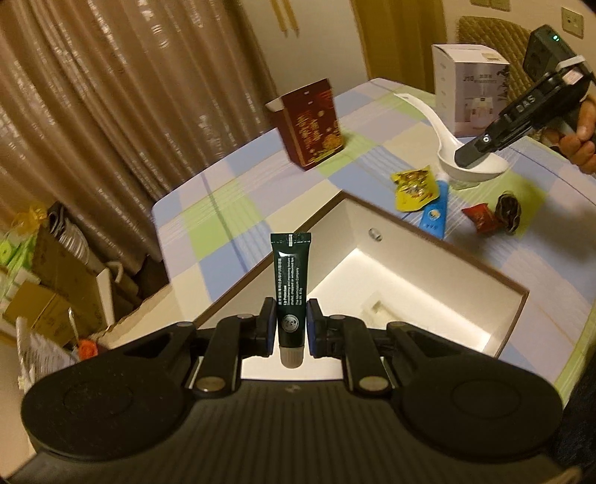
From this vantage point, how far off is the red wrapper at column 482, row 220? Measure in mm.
Roughly 346 millimetres from the viewpoint.
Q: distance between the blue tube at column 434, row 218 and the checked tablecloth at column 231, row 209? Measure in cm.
~38.9 centimetres
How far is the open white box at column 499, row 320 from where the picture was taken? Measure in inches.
Estimated at 9.2 inches.
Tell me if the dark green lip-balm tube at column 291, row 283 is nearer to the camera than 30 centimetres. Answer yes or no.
yes
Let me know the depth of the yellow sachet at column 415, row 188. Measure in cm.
Roughly 43.4 centimetres from the viewpoint.
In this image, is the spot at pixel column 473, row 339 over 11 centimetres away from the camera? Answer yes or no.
yes
